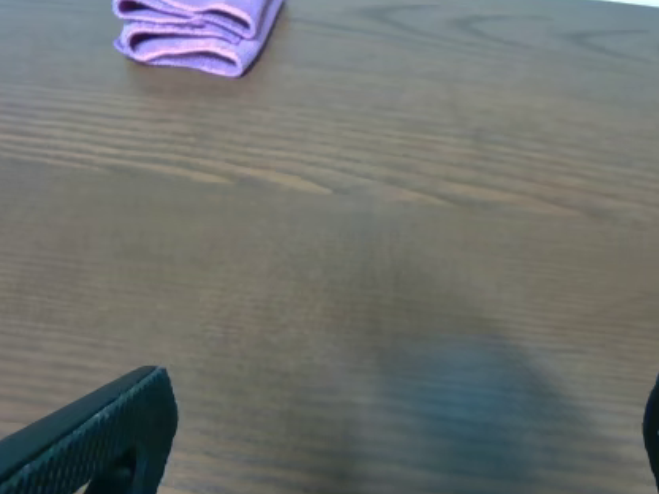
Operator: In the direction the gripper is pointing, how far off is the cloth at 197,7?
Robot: It's 34.3 cm.
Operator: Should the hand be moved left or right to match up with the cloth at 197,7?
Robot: left
